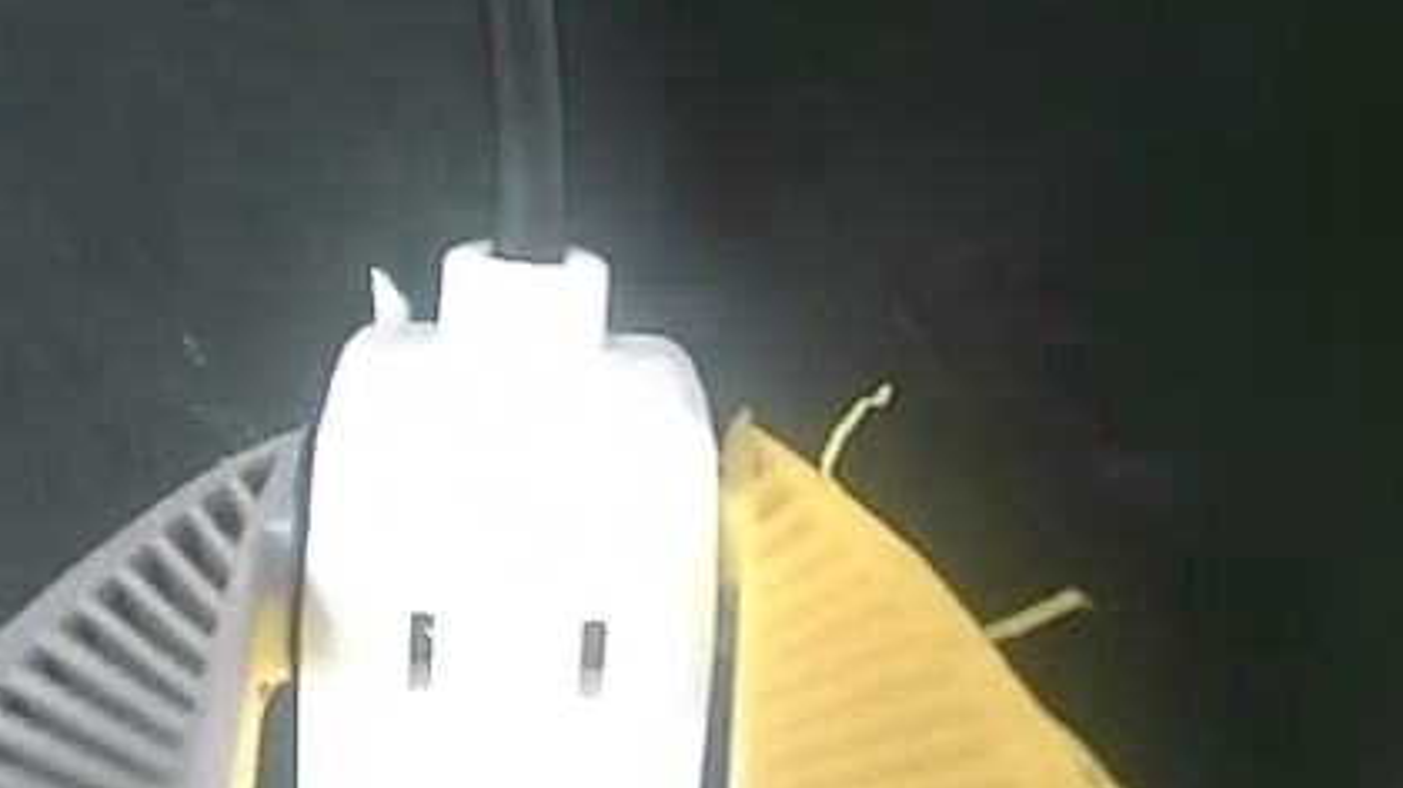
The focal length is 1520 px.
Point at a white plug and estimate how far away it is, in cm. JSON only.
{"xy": [509, 532], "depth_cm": 11.6}
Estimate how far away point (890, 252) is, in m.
0.17
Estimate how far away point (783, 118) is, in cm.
16.3
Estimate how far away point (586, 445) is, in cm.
11.6
